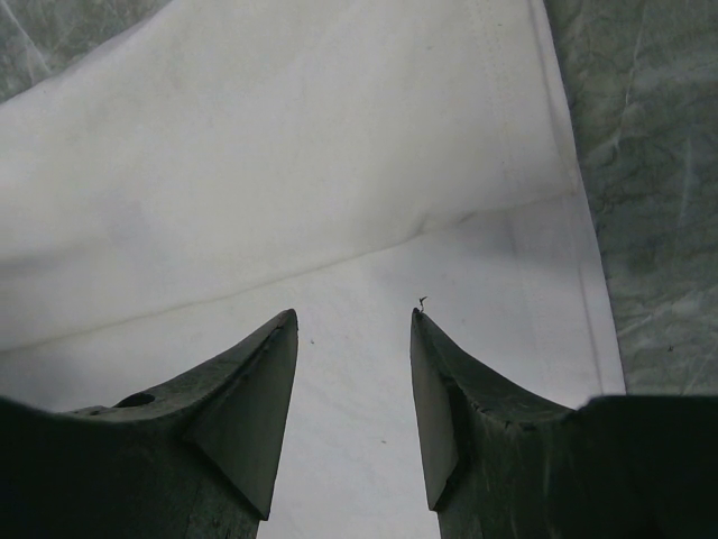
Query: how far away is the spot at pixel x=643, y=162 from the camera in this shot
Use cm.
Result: 15 cm.
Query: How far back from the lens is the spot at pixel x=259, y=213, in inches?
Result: 8 in.
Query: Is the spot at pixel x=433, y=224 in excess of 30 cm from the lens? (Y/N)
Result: N.
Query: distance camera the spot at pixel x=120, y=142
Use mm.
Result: 203 mm.
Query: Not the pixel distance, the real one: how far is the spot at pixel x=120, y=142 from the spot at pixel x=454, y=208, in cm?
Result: 16 cm.
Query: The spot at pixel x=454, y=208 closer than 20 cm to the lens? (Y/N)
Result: Y.
